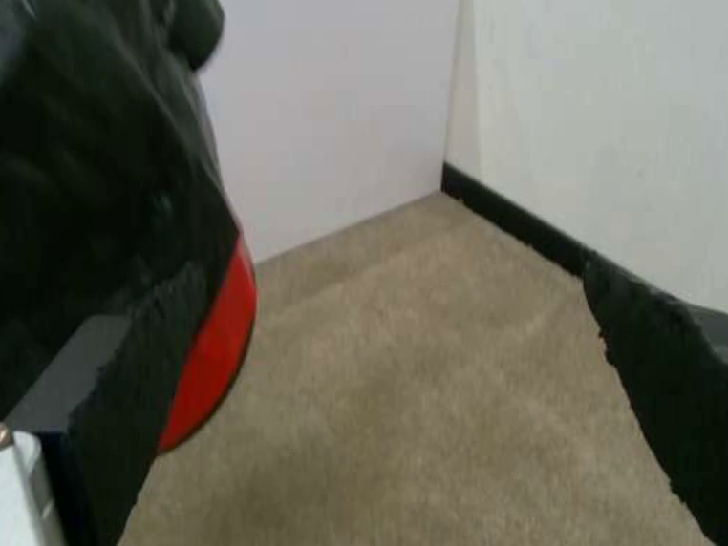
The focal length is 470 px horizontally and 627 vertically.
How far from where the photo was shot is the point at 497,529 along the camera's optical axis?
1.639 ft

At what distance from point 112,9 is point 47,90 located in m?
0.038

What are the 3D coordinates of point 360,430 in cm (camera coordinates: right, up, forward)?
(-0.5, -14.9, 58.2)

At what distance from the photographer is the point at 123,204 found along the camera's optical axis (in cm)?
18.4

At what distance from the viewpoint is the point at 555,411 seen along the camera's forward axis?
621 millimetres

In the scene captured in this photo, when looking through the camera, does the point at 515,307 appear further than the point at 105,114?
Yes

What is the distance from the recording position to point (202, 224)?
0.212 metres

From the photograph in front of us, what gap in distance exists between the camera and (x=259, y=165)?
75.0 centimetres

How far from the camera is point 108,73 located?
0.542 feet

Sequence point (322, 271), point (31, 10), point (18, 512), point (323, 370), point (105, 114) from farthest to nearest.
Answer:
1. point (322, 271)
2. point (323, 370)
3. point (105, 114)
4. point (31, 10)
5. point (18, 512)

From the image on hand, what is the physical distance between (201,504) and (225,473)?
3.7 cm

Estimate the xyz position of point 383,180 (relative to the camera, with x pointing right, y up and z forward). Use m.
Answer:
(0.038, 0.138, 0.935)

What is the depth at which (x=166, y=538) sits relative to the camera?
0.474 metres

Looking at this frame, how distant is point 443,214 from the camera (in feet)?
3.234

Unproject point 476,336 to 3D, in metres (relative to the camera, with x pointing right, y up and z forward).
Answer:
(0.173, -0.074, 0.720)

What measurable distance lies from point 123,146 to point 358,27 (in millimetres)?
676

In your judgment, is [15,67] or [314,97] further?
[314,97]

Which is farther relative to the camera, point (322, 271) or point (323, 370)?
point (322, 271)

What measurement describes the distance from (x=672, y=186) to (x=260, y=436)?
25.53 inches

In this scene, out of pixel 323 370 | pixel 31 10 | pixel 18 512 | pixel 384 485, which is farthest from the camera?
pixel 323 370

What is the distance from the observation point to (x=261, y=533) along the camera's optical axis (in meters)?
0.484

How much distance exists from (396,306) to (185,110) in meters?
0.574

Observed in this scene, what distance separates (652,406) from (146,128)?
180mm
